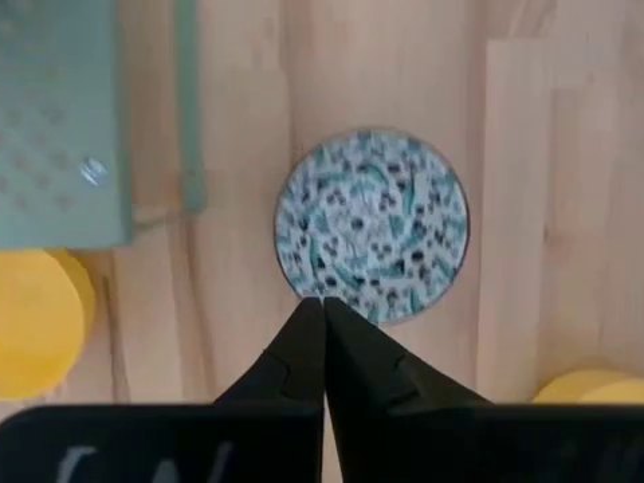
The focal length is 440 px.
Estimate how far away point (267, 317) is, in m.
0.331
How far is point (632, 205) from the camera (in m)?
0.317
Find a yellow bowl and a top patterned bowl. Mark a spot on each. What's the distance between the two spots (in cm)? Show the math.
Yellow bowl: at (0, 309), depth ≈ 33.0 cm
Top patterned bowl: at (372, 215), depth ≈ 30.8 cm
Gap in the image plane ≈ 28.9 cm
Depth gap = 33.0 - 30.8 = 2.2 cm
Total distance = sqrt(gap in the image plane^2 + depth gap^2) = sqrt(28.9^2 + 2.2^2) = 29.0 cm
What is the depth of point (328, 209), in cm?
30.5
